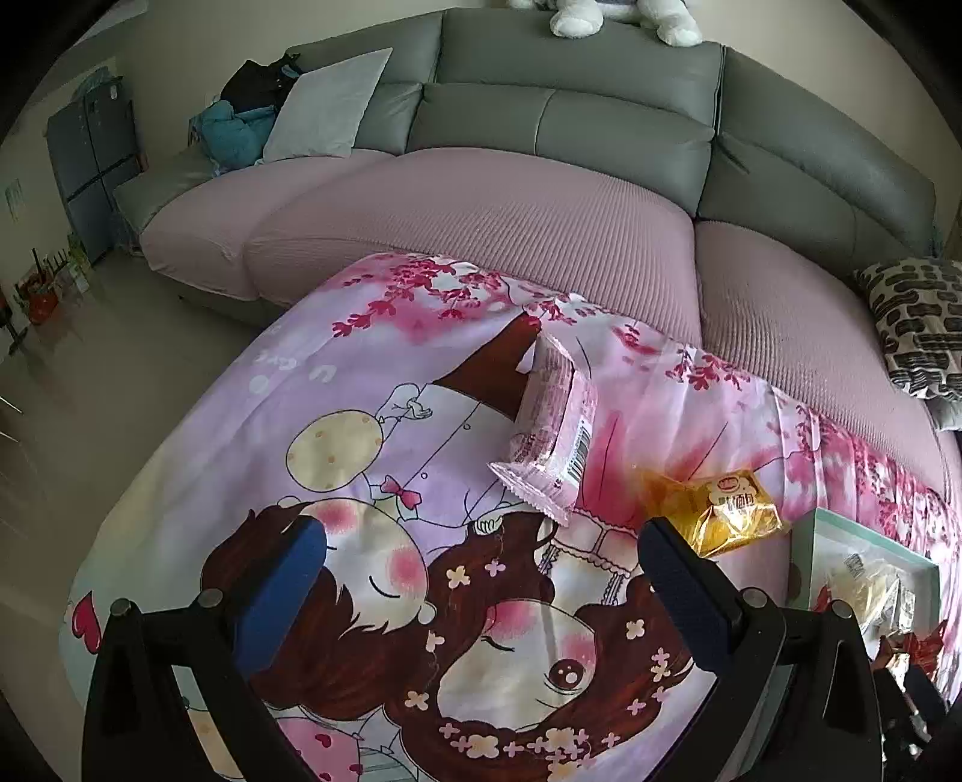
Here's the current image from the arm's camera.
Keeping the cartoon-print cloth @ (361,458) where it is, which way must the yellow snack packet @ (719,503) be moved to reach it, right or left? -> Left.
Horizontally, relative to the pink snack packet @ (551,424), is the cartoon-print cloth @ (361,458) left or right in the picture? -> Left.
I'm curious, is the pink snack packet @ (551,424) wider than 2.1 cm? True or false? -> True.
